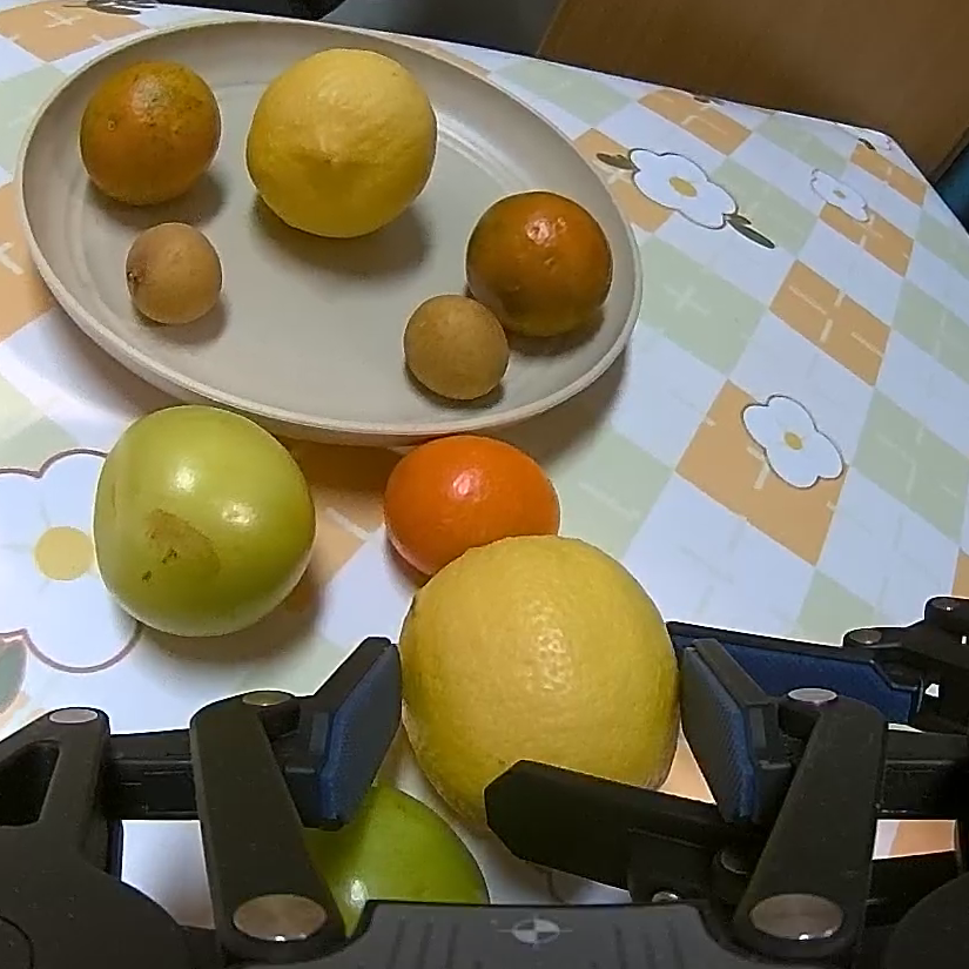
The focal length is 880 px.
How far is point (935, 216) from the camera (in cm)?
49.8
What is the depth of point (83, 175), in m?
0.229
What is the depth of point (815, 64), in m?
0.566
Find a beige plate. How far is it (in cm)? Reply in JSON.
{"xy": [300, 343], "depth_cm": 23.6}
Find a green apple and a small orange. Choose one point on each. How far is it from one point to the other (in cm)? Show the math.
Green apple: pixel (202, 502), depth ~ 15.5 cm
Small orange: pixel (456, 491), depth ~ 19.5 cm
Offset across the image ~ 4.4 cm
Depth offset = 19.5 - 15.5 = 4.0 cm
Straight-line distance = sqrt(offset across the image**2 + depth offset**2) = sqrt(4.4**2 + 4.0**2) = 5.9 cm
